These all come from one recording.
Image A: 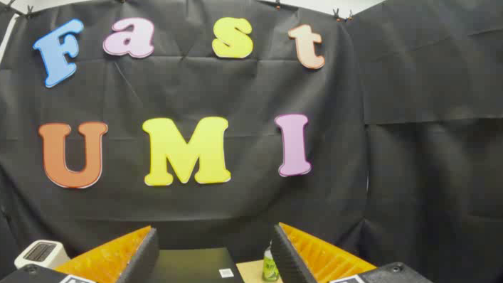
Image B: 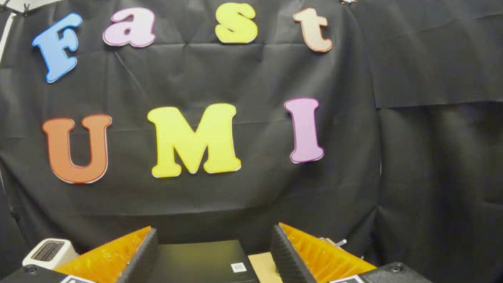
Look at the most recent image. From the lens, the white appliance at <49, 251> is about 414 mm away.
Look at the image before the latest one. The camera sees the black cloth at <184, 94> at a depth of 943 mm.
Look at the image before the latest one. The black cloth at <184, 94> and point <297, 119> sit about 528 mm from each other.
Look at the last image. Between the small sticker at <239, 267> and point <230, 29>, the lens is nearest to the small sticker at <239, 267>.
